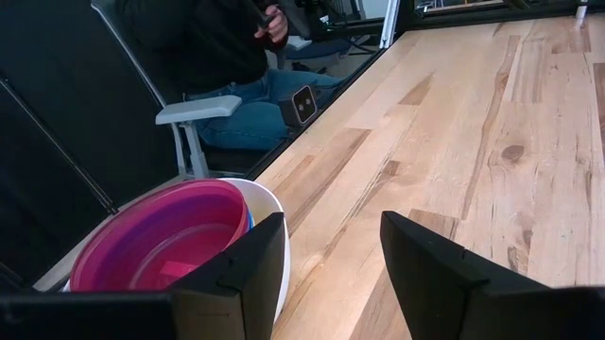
**Question:** Camera distance of the surface at [577, 166]?
(1) 12.2 centimeters (2) 18.0 centimeters (3) 26.7 centimeters (4) 39.4 centimeters
**Answer:** 3

**Question:** Please tell me the depth of the surface at [447, 281] as seen from the camera.
(1) 19.1 centimeters (2) 6.6 centimeters (3) 11.2 centimeters
**Answer:** 2

**Question:** Which of the surface at [339, 82] and the surface at [249, 297] is at the front, depth-wise?
(1) the surface at [249, 297] (2) the surface at [339, 82]
**Answer:** 1

**Question:** What's the camera depth reading for the surface at [43, 93]?
(1) 75.9 centimeters (2) 115.3 centimeters
**Answer:** 1

**Question:** how far apart the surface at [447, 281] and the surface at [425, 25]
(1) 74.5 centimeters (2) 36.4 centimeters (3) 17.8 centimeters (4) 152.4 centimeters
**Answer:** 1

